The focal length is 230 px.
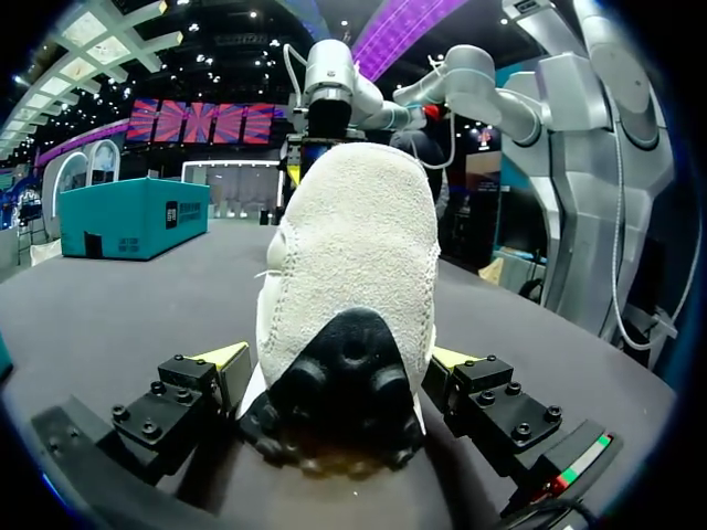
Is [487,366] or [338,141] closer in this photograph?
[487,366]

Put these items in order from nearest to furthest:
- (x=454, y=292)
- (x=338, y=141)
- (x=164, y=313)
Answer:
(x=164, y=313) → (x=454, y=292) → (x=338, y=141)

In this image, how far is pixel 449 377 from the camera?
7.4cm

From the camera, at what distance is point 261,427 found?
6.2 cm

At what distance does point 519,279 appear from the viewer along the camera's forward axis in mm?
936

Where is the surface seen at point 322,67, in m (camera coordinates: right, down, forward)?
(-0.045, -0.374, 0.327)

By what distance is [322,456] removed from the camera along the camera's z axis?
0.058 metres

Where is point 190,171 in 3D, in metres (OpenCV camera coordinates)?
(-4.025, -2.410, 4.763)

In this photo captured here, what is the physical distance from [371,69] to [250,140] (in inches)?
140.42

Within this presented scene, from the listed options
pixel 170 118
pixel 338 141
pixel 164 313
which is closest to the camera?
pixel 164 313

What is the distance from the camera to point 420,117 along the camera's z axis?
705mm

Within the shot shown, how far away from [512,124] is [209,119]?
21.084 feet

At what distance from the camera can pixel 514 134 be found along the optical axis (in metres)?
0.434

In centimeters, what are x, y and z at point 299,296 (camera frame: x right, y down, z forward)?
(-1.2, 0.8, 5.8)

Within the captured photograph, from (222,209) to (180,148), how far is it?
210.4 centimetres

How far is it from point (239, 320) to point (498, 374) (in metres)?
0.193

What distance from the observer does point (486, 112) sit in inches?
15.23

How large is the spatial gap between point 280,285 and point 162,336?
15.7cm

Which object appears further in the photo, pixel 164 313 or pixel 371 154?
pixel 164 313

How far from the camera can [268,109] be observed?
4.983 meters

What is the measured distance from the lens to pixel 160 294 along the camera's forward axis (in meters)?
0.202

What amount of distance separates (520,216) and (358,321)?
4.581 feet

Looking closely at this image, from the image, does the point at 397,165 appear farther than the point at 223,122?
No
